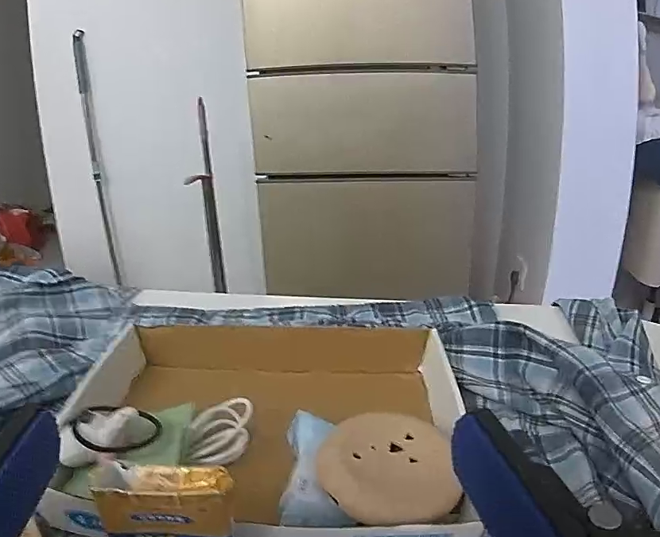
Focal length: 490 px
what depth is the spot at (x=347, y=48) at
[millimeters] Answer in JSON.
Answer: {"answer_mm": 1003}
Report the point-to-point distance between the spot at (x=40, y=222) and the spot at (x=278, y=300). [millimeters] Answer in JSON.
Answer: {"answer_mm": 2945}
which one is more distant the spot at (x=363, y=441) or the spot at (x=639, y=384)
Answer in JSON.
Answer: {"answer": "spot at (x=639, y=384)"}
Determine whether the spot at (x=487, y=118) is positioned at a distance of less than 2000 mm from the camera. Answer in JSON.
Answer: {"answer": true}
